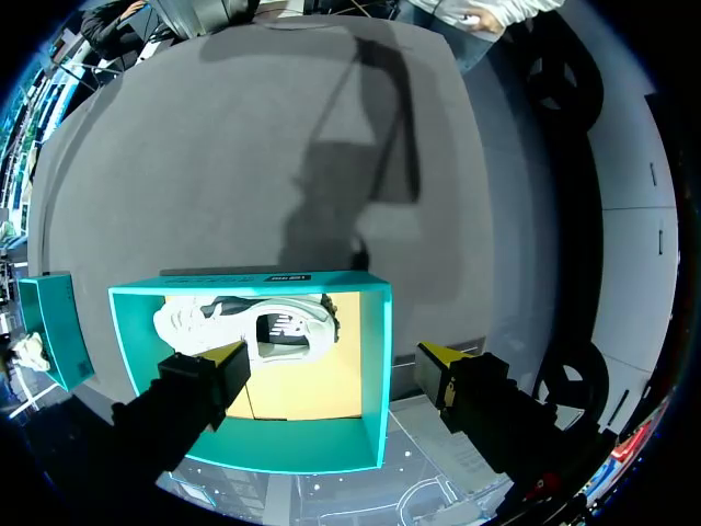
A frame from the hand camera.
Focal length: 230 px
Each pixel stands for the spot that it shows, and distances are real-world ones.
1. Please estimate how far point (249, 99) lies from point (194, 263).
~31.2cm.
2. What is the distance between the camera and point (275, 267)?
~35.2cm.
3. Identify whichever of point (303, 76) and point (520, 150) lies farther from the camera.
Point (520, 150).
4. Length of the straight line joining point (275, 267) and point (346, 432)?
~31.9cm.
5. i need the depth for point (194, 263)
~33.6cm.
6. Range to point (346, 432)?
~33.8cm.
